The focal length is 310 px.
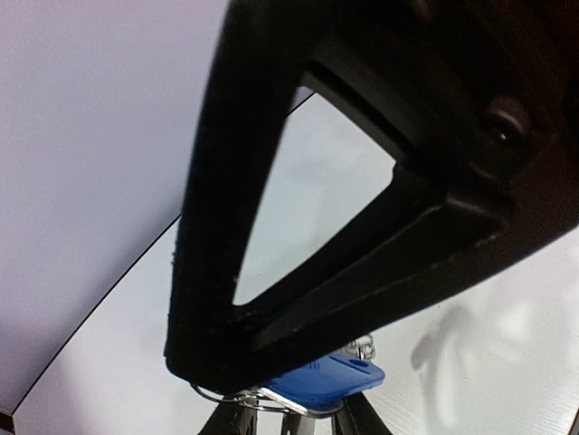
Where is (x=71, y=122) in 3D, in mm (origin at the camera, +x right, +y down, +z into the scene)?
(-368, -167, 437)

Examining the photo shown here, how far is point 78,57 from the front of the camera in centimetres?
40.5

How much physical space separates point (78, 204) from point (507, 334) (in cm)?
67.8

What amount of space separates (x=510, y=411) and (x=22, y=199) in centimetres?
73.9

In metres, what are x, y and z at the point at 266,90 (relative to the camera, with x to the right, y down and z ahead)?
(-0.002, -0.014, 0.032)

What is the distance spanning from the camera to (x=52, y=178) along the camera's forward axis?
0.44 m

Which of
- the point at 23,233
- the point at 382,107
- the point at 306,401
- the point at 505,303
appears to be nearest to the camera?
the point at 382,107

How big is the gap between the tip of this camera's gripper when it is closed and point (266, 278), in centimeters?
34.1

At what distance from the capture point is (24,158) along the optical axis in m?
0.40

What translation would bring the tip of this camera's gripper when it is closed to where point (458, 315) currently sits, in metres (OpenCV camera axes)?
(0.191, 0.052, 0.200)

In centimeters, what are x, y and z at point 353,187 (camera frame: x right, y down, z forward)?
(11.4, -5.0, 48.7)

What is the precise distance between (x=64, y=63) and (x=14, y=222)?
28.9 centimetres

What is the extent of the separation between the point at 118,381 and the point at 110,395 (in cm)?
3.0

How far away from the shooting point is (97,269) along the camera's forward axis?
552 mm

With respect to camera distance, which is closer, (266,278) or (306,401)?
(306,401)

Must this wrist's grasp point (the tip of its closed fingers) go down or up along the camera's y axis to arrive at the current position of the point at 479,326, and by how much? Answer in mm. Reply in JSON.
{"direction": "down", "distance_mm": 62}

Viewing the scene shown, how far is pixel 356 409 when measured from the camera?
68 millimetres

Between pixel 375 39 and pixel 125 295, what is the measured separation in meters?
0.60

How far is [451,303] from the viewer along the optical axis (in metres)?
0.30

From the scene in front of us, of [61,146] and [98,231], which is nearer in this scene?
[61,146]

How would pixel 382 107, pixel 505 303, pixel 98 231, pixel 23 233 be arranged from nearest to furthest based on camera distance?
pixel 382 107 → pixel 505 303 → pixel 23 233 → pixel 98 231

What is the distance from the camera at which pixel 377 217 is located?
0.07 meters

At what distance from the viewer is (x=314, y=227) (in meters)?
0.46

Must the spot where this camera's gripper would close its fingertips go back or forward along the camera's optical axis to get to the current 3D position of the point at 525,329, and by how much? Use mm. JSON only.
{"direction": "forward", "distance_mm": 153}

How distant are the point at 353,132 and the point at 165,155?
379 mm

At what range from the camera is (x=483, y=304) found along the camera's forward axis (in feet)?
0.94
